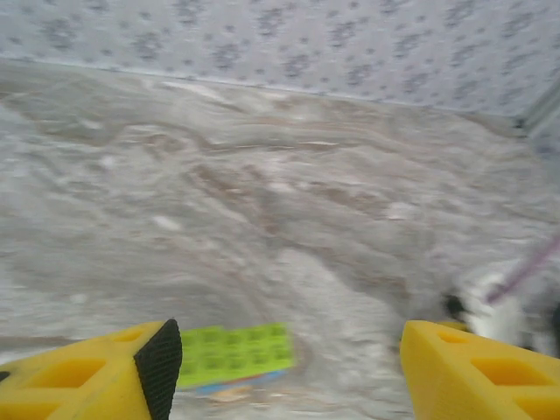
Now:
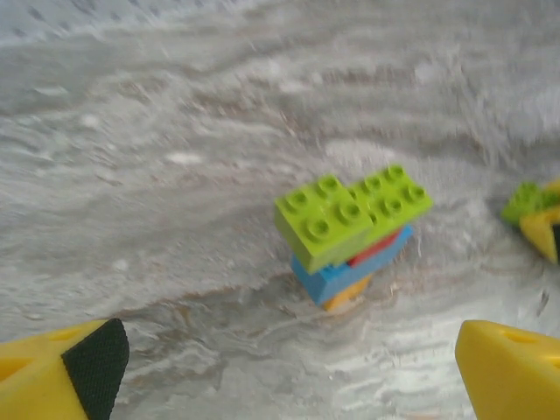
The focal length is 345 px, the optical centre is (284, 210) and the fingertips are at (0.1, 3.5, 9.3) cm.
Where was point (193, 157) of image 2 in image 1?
[173, 223]
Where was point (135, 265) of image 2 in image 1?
[89, 302]
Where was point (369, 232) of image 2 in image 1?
[237, 372]
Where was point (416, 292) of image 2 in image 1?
[292, 406]
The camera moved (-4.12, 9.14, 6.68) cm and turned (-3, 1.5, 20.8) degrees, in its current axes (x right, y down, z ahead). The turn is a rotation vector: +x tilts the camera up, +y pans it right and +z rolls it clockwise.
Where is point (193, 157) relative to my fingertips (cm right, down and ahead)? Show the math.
Same point in image 1: (173, 223)
Lens distortion: small
Corrected for the turn = (173, 223) rotated by (3, -1.5, -20.8) degrees = (172, 246)
Parallax in y = 246 - 157 = 89 px
Pixels from centre = 246 - 210 = 36 px
Depth = (focal length × move down - pixels from centre × move ahead) / parallax = (345 × 9.14 - 36 × 6.68) / 89 = (3153.3 - 240.48) / 89 = 2912.82 / 89 = 32.7 cm
Right of the camera = (x - centre x) × depth / focal length = (193 - 284) × 32.7 / 345 = -8.6 cm
Down from the camera = (y - centre y) × depth / focal length = (157 - 210) × 32.7 / 345 = -5.0 cm
From the fingertips = (right, down, depth) - fingertips = (-8.6, -5.0, 32.7) - (0.1, 3.5, 9.3) = (-8.7, -8.5, 23.4) cm
Is that point where the fingertips would close? no
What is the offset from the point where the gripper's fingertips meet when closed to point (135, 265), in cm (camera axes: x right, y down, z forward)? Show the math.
Same point in image 1: (89, 302)
Lens distortion: small
Corrected for the turn = (89, 302) rotated by (3, -1.5, -20.8) degrees = (123, 349)
Parallax in y = 349 - 265 = 84 px
Pixels from centre = 349 - 210 = 139 px
Depth = (focal length × move down - pixels from centre × move ahead) / parallax = (345 × 9.14 - 139 × 6.68) / 84 = (3153.3 - 928.52) / 84 = 2224.78 / 84 = 26.5 cm
Right of the camera = (x - centre x) × depth / focal length = (135 - 284) × 26.5 / 345 = -11.4 cm
Down from the camera = (y - centre y) × depth / focal length = (265 - 210) × 26.5 / 345 = 4.2 cm
From the fingertips = (right, down, depth) - fingertips = (-11.4, 4.2, 26.5) - (0.1, 3.5, 9.3) = (-11.5, 0.7, 17.2) cm
Is that point where the fingertips would close? no
